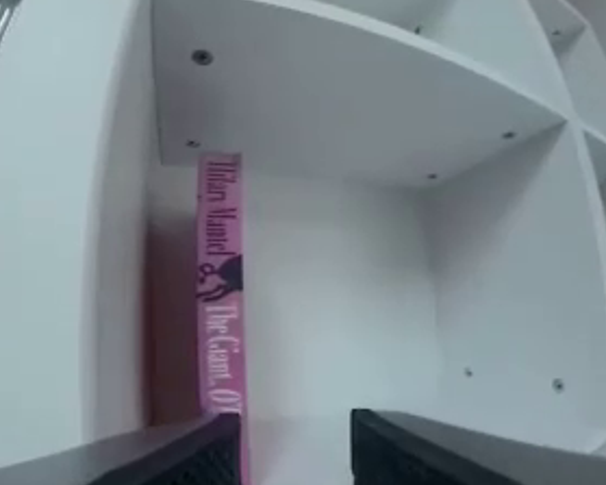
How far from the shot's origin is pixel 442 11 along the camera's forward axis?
1.478 ft

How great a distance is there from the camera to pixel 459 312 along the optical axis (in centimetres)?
41.8

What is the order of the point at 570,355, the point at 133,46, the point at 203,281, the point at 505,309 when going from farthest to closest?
the point at 505,309 > the point at 570,355 > the point at 203,281 > the point at 133,46

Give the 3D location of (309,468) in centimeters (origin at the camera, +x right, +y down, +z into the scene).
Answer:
(0.9, 27.1, 34.3)

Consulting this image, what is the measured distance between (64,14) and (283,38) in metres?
0.133

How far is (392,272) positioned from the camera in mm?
440

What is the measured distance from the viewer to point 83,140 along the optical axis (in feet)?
0.349

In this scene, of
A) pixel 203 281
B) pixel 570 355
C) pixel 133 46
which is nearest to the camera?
pixel 133 46

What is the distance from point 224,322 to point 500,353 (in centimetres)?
33.7

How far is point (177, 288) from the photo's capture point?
0.333 metres

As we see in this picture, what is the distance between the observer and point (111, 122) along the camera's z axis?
0.117 m

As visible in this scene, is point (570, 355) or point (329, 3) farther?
point (329, 3)

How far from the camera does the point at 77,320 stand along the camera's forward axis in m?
0.094

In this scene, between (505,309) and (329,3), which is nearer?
(505,309)

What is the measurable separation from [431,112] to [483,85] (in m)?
0.054

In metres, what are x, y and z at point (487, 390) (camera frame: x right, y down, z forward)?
(0.234, 0.184, 0.359)

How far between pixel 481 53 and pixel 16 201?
51.5cm

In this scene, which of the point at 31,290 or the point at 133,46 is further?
the point at 133,46

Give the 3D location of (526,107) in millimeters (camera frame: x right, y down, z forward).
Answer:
(214, -132, 270)

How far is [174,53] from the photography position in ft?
0.667

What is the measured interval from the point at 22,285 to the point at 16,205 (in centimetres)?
2.9

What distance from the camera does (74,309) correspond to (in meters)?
0.094

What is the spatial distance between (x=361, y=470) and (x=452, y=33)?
565 mm
